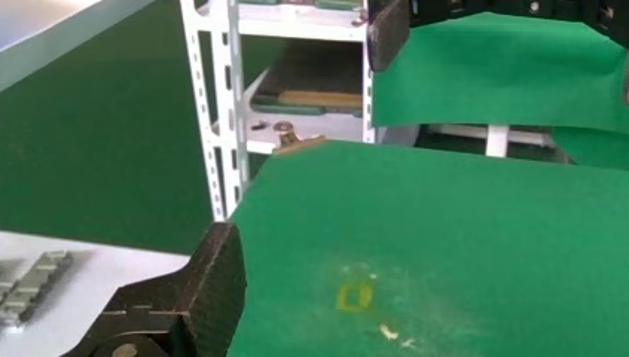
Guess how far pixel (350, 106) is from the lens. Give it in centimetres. 176.0 centimetres
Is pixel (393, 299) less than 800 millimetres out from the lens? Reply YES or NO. YES
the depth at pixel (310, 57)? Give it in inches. 80.0 inches
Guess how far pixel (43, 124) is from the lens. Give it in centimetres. 255.7 centimetres
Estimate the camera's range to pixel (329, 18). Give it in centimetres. 164.8 centimetres
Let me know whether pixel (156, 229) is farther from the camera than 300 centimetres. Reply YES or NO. NO
